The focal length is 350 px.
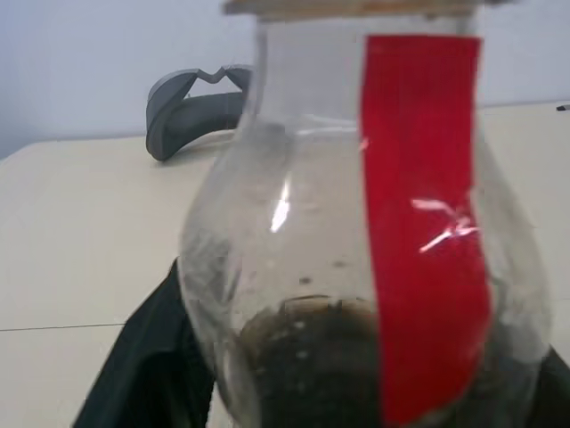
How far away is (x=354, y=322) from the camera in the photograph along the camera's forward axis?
0.275ft

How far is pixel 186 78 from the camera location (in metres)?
0.373

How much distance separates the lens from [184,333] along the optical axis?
6.9 centimetres

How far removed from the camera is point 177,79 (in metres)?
0.379

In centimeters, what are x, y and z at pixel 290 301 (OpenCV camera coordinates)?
(0.2, 2.4, 9.8)

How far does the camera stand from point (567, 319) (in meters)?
0.149

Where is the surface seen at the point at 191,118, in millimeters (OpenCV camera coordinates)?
(-110, -117, 420)

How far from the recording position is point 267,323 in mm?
90

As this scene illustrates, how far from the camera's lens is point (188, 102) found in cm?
41.7

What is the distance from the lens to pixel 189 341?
70 mm

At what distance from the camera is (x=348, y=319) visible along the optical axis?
0.085 metres

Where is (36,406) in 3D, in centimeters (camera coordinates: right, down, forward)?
(-10.9, 8.5, 15.5)

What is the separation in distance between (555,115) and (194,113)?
460 millimetres
